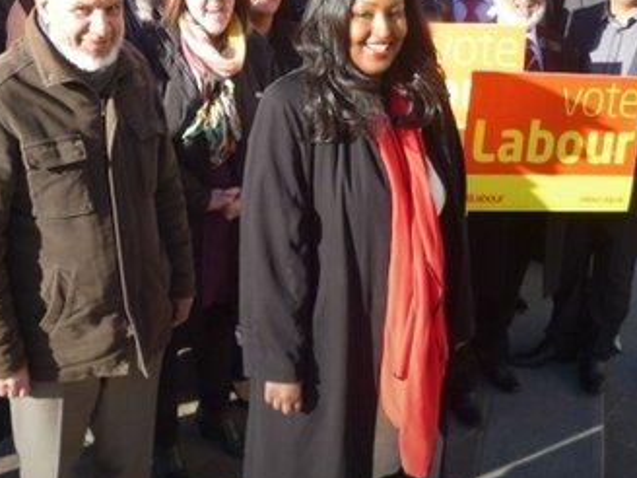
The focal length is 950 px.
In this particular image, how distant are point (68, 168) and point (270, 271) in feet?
2.01

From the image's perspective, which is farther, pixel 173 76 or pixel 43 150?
pixel 173 76

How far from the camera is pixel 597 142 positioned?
12.5 ft

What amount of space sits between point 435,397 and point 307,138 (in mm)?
887

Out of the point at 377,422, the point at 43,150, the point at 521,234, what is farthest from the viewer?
the point at 521,234

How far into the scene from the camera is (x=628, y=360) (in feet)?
16.6

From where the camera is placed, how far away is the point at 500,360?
14.8 feet

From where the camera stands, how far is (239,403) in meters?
4.21

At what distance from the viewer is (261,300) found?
8.64 ft

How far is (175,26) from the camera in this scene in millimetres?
3386

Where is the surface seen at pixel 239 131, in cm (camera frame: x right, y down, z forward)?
(-28, -39, 341)

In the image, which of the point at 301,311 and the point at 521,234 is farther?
the point at 521,234

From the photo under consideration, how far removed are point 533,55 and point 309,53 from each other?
69.0 inches

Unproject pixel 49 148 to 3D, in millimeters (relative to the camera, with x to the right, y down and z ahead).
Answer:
(-678, -228, 2352)

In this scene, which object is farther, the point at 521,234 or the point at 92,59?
the point at 521,234

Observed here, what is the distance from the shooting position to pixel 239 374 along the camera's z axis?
4114 millimetres

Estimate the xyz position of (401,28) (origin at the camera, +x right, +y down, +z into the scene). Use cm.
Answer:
(22, -56, 258)

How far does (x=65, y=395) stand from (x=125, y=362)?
0.20 m

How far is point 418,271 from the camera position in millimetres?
2658

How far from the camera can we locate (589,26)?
416cm

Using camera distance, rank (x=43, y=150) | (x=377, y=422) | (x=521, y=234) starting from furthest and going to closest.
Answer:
(x=521, y=234), (x=377, y=422), (x=43, y=150)

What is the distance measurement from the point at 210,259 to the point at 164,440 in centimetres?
76

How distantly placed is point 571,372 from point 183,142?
2.39 m
